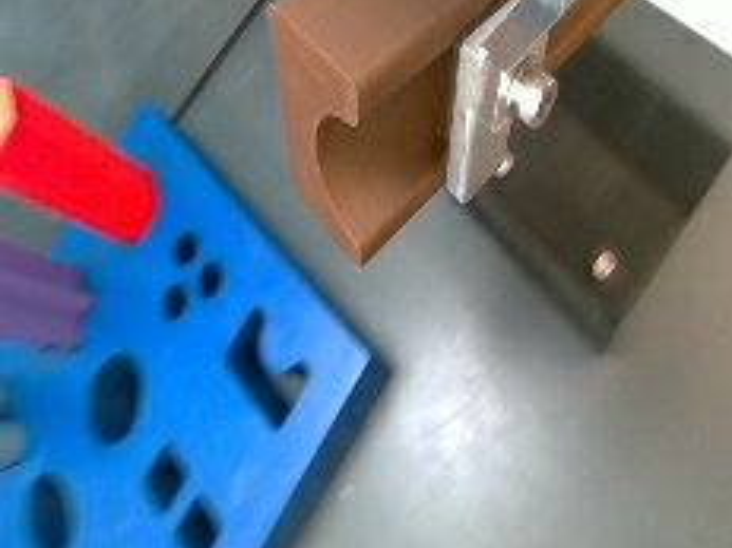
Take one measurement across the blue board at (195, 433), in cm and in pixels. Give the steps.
Physical size ≈ 19.0 cm
Edge pixels: (59, 355), (315, 501)
Size in the image = sqrt((315 - 59)^2 + (501 - 355)^2) = 295 px
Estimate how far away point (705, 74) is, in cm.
30.2
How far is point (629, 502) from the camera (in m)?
0.264
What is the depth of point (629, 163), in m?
0.295
